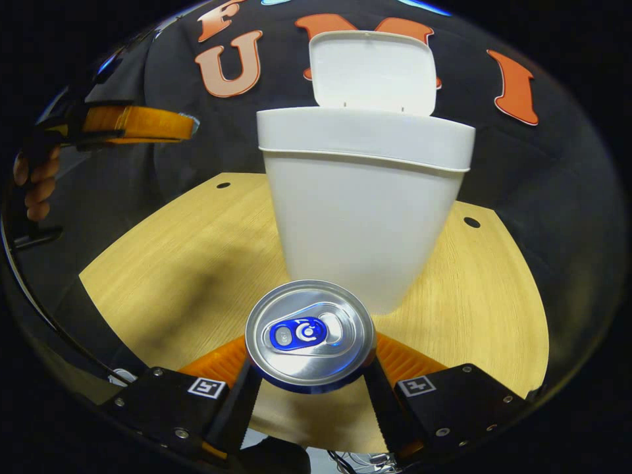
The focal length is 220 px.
Prompt: How far is the point at (374,365) from where the picture was taken? [cm] Answer in JSON.
Response: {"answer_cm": 9.4}

Prompt: Quick one: depth of the point at (342,347)? [cm] Answer in JSON.
Response: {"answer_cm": 9.5}

Prompt: Depth comparison between the point at (212,107) and the point at (446,145): which is farther? Answer in JSON.
Response: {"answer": "point at (212,107)"}

Prompt: Could you tell me how far apart the point at (374,365) and the point at (212,107) really are? [cm] Answer in JSON.
Response: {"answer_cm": 85.5}

Prompt: Roughly how far is the point at (241,369) from the point at (446,145) in the actual scene? [cm] Answer in JSON.
Response: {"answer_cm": 21.8}

